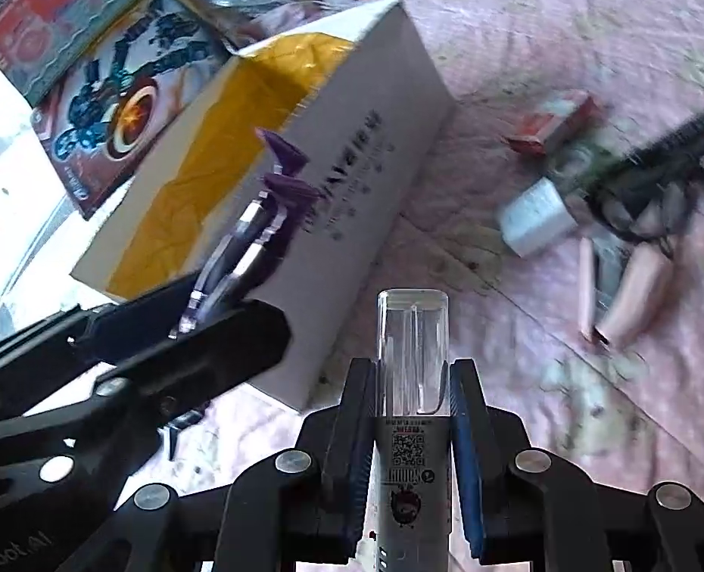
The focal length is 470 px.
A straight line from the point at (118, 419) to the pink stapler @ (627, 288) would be nine inches long.
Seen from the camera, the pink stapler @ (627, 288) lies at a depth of eight inches.
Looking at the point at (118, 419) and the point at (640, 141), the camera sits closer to the point at (118, 419).
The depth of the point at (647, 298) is eight inches.
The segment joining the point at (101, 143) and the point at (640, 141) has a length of thirty-five inches.
